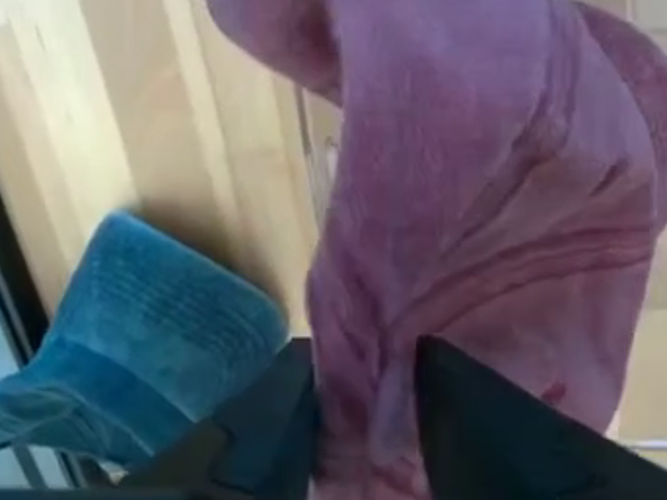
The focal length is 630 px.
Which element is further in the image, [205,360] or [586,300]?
[205,360]

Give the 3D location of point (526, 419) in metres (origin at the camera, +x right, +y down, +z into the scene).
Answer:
(0.022, 0.019, 0.072)

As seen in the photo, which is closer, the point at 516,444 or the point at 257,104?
the point at 516,444

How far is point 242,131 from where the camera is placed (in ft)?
1.031

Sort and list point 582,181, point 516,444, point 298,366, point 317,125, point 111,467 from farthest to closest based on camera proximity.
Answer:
point 111,467 > point 317,125 > point 582,181 > point 298,366 > point 516,444

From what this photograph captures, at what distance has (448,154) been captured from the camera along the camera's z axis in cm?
10.0

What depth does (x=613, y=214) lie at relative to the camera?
12.0 cm

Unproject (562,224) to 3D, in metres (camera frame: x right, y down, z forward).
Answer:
(0.042, -0.005, 0.116)

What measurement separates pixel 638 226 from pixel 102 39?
0.928ft

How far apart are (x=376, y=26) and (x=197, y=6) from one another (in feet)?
0.742

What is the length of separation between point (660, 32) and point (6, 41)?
31.7cm

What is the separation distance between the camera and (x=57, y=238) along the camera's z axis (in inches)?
14.75

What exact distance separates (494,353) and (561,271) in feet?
0.066

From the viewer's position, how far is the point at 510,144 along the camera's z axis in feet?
0.339

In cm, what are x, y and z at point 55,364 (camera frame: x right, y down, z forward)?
(-15.2, 6.3, 33.8)

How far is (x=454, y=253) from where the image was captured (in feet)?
0.349

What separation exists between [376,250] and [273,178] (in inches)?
8.93

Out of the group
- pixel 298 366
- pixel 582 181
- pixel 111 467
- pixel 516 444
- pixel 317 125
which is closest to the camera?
pixel 516 444

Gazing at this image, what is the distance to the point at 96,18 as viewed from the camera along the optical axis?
0.315m

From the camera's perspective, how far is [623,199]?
119mm

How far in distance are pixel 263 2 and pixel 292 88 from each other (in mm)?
186

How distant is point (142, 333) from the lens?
1.058 feet
